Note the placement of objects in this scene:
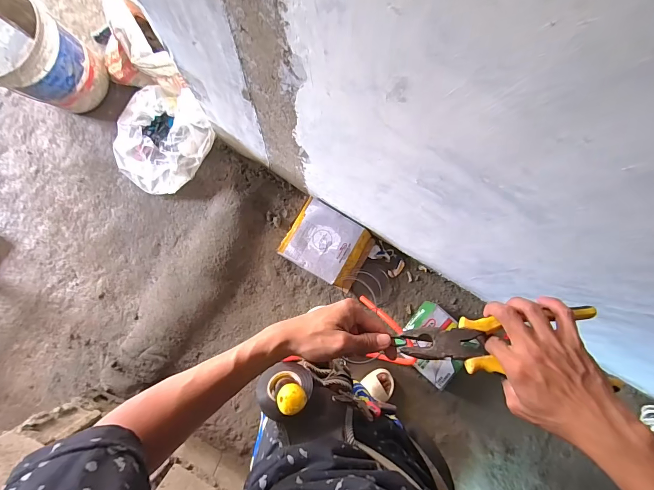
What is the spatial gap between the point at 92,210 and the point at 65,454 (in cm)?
130.6

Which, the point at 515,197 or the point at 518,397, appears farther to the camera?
the point at 515,197

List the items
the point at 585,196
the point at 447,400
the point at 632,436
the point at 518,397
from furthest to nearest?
1. the point at 447,400
2. the point at 585,196
3. the point at 518,397
4. the point at 632,436

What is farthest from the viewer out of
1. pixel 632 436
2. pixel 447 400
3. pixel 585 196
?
pixel 447 400

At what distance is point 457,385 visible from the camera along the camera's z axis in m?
1.272

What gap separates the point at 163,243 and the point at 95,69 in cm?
66.1

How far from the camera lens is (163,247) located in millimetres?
1304

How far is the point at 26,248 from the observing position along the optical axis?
1.279 m

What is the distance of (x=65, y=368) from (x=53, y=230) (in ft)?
1.724

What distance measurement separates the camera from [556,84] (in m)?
0.345

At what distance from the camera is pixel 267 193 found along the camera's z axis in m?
1.321

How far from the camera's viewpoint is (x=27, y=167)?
1.279 metres

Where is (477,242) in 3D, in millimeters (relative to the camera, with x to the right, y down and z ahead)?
(384, -7, 854)

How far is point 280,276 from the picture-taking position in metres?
1.325

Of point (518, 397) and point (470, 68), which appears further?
point (470, 68)

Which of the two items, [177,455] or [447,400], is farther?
[447,400]

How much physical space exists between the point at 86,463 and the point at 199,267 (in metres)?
1.060

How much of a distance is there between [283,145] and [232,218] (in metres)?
0.418

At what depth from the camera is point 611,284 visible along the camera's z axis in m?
0.657

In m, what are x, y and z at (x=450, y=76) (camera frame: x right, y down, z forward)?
(0.154, -0.211, 0.419)

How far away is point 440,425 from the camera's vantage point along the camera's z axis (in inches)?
52.05

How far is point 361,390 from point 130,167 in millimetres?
1177

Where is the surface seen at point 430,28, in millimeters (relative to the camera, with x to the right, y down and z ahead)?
(116, -243, 375)
